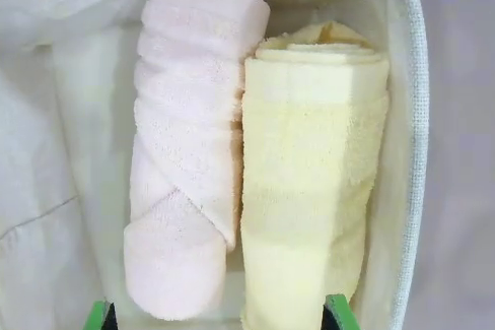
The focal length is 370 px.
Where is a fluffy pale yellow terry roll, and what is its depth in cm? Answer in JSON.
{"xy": [314, 102], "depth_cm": 17.4}
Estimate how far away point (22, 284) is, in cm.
20.7
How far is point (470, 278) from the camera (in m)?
0.306
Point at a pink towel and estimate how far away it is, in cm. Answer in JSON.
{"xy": [202, 23], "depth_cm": 17.6}
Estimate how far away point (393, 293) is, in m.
0.158
